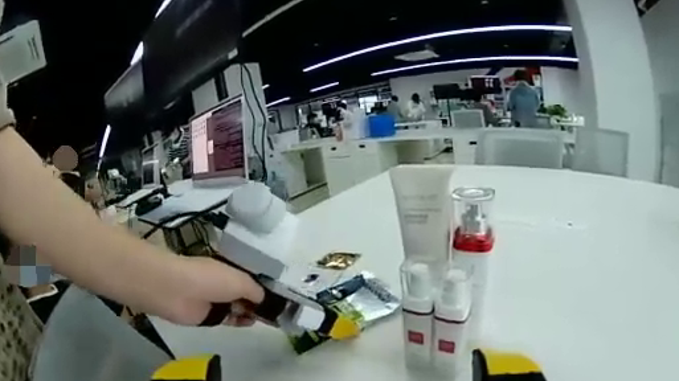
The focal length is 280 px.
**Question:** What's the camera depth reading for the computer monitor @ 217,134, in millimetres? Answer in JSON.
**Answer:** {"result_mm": 702}

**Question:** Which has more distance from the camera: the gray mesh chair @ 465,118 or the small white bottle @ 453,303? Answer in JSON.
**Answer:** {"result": "gray mesh chair"}

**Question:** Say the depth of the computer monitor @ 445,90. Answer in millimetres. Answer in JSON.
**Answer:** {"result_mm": 4138}

